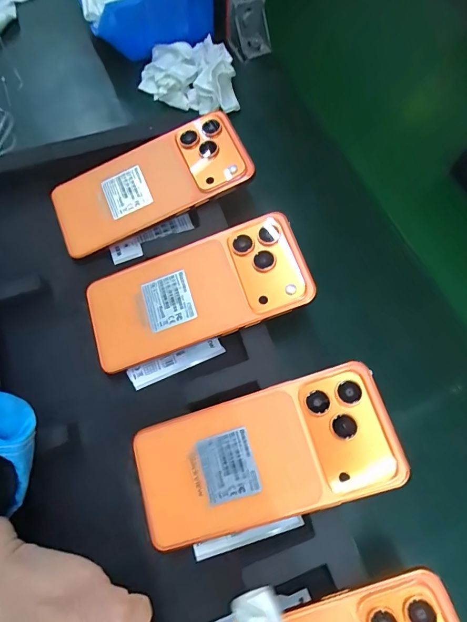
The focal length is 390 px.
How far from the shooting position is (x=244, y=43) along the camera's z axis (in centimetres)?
41.5

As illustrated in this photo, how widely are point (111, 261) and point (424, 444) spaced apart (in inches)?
11.05

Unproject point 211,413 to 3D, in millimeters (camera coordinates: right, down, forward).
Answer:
(-15, 69, 259)

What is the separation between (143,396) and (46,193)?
0.639 ft

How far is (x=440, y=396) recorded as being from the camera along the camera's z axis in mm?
295

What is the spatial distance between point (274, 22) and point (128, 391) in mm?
400

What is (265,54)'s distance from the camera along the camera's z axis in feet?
1.322

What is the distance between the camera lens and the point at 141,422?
0.874ft

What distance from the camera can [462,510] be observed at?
0.897 ft

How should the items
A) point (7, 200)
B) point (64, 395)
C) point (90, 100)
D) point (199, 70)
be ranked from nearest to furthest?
point (64, 395), point (7, 200), point (199, 70), point (90, 100)

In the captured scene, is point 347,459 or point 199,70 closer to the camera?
point 347,459

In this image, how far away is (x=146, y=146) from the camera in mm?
329

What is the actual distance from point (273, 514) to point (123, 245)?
0.228m

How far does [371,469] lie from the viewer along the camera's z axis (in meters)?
0.229

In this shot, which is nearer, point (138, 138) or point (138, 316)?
point (138, 316)

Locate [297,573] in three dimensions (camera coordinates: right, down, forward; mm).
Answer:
(38, 154, 227)

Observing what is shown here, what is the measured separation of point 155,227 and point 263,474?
20.4 cm

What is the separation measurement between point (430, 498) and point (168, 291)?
240 millimetres

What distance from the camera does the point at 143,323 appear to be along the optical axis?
285 mm

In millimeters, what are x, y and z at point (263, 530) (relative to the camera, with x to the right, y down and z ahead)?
(20, 144, 254)

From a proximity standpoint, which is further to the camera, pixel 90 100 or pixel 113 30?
pixel 90 100

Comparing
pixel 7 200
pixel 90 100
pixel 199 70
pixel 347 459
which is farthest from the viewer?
pixel 90 100

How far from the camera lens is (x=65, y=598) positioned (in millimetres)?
185
